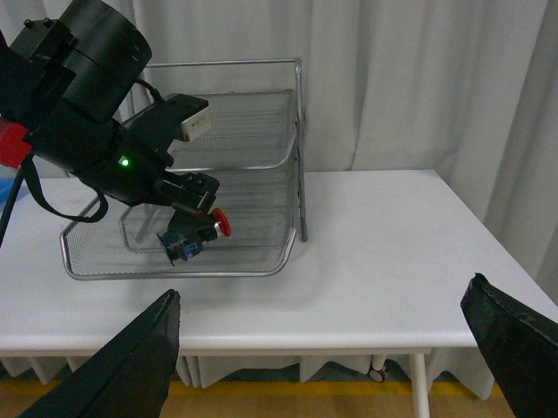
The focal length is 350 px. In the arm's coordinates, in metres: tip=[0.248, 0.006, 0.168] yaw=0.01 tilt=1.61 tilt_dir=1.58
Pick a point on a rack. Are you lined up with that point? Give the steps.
Rack: pixel (298, 131)
Going straight down, the gripper lands: below the image
Gap right in the image ≈ 0.015 m
Gap up in the image ≈ 0.404 m
Image right, in the arm's axes = (cos(yaw), sin(yaw)) = (cos(0.01), sin(0.01)) = (1.000, 0.010)
Image up, in the arm's axes = (-sin(yaw), cos(yaw)) = (-0.010, 1.000)
Move = gap right × image right + gap up × image up = 0.015 × (1.000, 0.010) + 0.404 × (-0.010, 1.000) = (0.011, 0.404) m
Goal = tip + move = (0.248, 0.006) + (0.011, 0.404) = (0.259, 0.410) m
Distance to move = √(0.011² + 0.404²) = 0.404 m
Lined up (within 0.02 m)? 0.404 ≥ 0.02, so no
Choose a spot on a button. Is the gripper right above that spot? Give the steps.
Button: pixel (196, 233)
Going straight down, the gripper lands: below the image
Gap right in the image ≈ -0.100 m
Gap up in the image ≈ 0.235 m
Image right, in the arm's axes = (cos(yaw), sin(yaw)) = (cos(0.01), sin(0.01)) = (1.000, 0.010)
Image up, in the arm's axes = (-sin(yaw), cos(yaw)) = (-0.010, 1.000)
Move = gap right × image right + gap up × image up = -0.100 × (1.000, 0.010) + 0.235 × (-0.010, 1.000) = (-0.102, 0.234) m
Goal = tip + move = (0.248, 0.006) + (-0.102, 0.234) = (0.146, 0.240) m
Distance to move = √((-0.102)² + 0.234²) = 0.255 m
Lined up (within 0.02 m)? 0.255 ≥ 0.02, so no
